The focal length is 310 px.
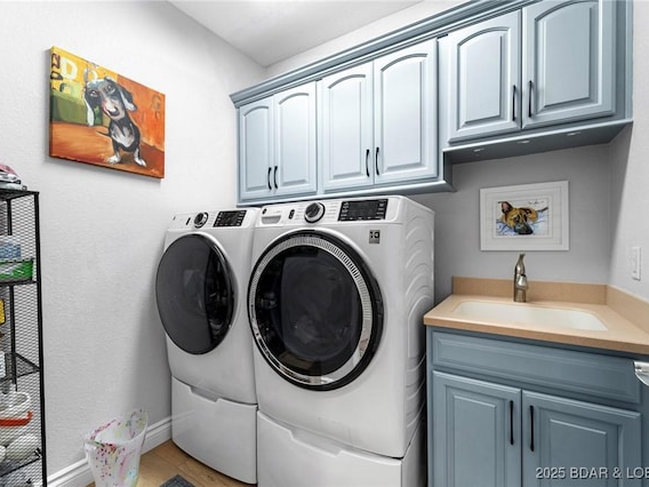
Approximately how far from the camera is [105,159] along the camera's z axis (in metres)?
1.70

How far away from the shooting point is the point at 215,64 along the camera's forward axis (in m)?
2.30

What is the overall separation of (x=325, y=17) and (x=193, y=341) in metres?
2.21

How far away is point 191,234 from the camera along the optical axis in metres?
1.75

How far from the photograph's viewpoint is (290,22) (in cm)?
217

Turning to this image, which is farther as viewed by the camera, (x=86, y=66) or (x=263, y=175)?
(x=263, y=175)

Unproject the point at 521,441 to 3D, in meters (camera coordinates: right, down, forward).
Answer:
(0.74, 0.74, 1.15)

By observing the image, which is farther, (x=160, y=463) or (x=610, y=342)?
(x=160, y=463)

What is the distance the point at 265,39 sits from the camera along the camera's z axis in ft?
7.72

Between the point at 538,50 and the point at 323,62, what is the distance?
44.1 inches

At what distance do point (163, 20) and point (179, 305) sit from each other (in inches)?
69.1

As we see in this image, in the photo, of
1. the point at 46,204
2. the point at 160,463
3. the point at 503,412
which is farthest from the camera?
the point at 160,463

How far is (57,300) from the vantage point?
5.09ft

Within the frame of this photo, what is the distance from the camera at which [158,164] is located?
193 centimetres

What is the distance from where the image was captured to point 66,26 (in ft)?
5.16

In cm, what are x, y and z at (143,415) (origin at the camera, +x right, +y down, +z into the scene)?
(-98, 94, 175)

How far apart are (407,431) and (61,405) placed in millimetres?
1632

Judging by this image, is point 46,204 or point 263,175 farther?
point 263,175

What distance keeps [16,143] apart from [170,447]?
179 cm

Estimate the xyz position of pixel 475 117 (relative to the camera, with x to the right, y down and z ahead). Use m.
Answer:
(0.72, -0.60, 1.48)

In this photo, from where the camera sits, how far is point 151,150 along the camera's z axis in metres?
1.89

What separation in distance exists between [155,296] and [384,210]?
1.46 m

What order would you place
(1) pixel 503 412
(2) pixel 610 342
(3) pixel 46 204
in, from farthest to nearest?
(3) pixel 46 204
(1) pixel 503 412
(2) pixel 610 342
